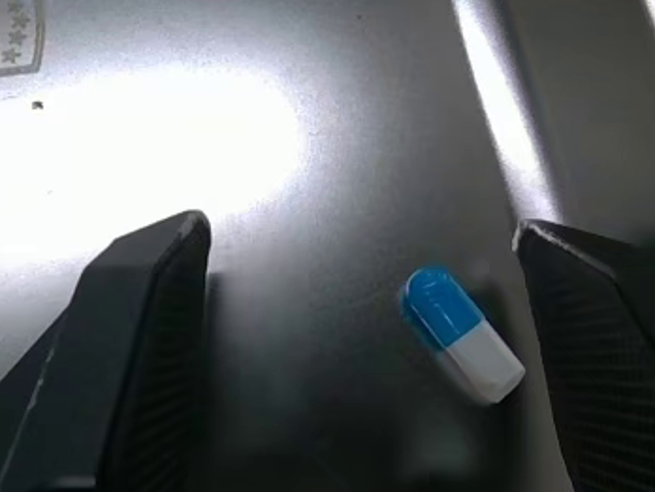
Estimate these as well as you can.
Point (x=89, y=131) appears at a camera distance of 11.2cm.
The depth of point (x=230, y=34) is 11.8cm.
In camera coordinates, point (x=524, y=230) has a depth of 10.9cm.
